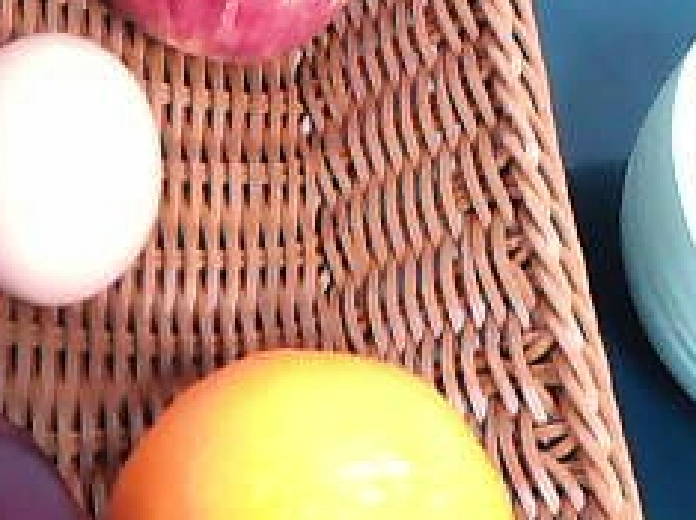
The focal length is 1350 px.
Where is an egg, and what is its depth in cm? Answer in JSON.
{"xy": [49, 153], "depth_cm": 26.7}
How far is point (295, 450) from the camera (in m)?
0.240
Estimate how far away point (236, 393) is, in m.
0.248
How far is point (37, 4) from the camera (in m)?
0.323
